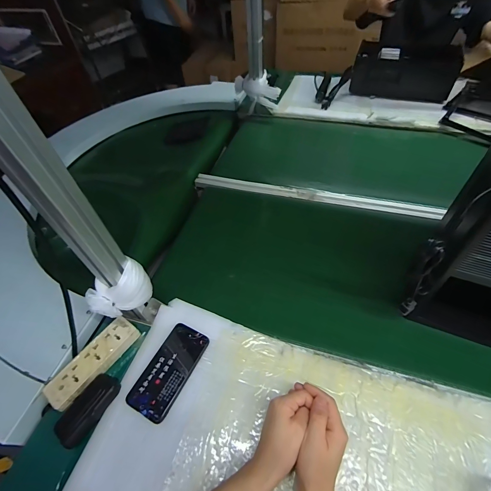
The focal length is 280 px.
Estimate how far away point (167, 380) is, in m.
0.494
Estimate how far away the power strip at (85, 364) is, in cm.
51.5
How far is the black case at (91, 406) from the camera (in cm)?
47.0
